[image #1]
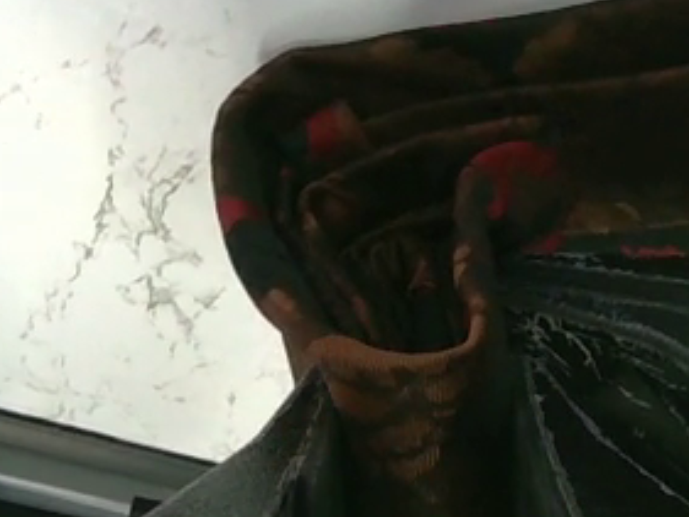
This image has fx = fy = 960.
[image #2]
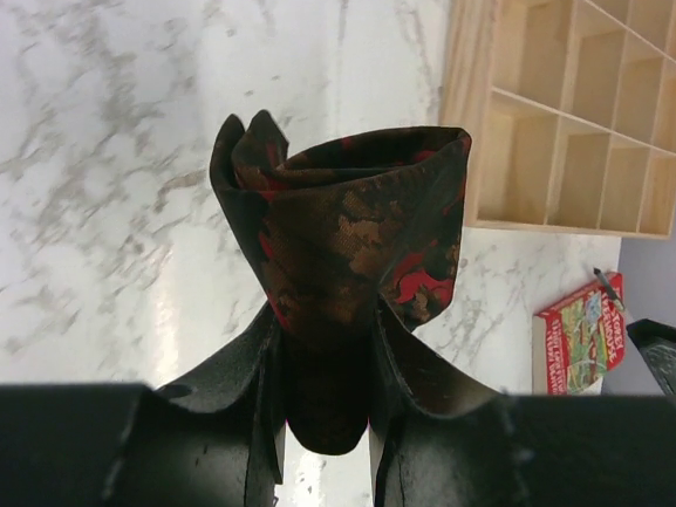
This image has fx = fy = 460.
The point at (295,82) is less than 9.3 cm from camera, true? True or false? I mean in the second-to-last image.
False
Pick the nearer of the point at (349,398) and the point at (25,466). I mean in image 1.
The point at (349,398)
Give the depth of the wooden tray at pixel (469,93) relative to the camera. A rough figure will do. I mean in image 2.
38 cm
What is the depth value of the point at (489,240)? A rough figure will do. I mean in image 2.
47 cm
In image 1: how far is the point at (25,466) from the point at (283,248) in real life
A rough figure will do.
15 cm
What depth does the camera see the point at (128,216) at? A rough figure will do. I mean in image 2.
27 cm
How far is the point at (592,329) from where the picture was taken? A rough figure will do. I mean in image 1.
14 cm
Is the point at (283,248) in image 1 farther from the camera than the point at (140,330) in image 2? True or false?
False
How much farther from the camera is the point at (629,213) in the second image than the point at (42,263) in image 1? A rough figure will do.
36 cm
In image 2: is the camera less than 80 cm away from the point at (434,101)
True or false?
True
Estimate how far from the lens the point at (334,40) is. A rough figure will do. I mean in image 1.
17 cm
